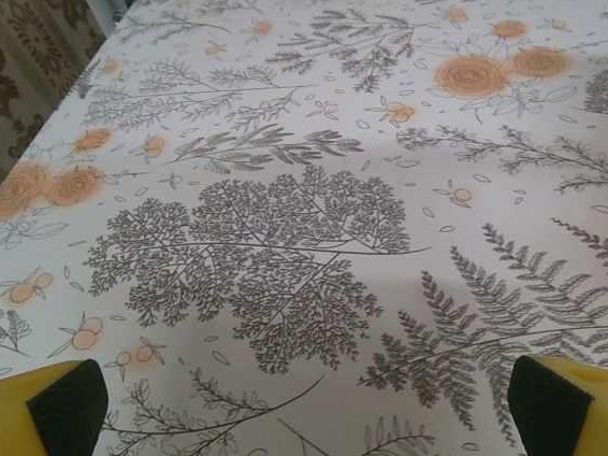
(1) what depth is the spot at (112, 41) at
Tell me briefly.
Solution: The z-distance from the camera to the spot at (112, 41) is 33cm.
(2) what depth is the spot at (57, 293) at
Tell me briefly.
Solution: The z-distance from the camera to the spot at (57, 293) is 20cm.
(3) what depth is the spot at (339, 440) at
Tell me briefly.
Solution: The z-distance from the camera to the spot at (339, 440) is 15cm.
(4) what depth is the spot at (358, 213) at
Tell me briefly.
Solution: The z-distance from the camera to the spot at (358, 213) is 20cm.
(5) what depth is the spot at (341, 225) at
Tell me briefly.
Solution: The z-distance from the camera to the spot at (341, 225) is 20cm.
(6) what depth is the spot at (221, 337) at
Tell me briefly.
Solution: The z-distance from the camera to the spot at (221, 337) is 17cm.
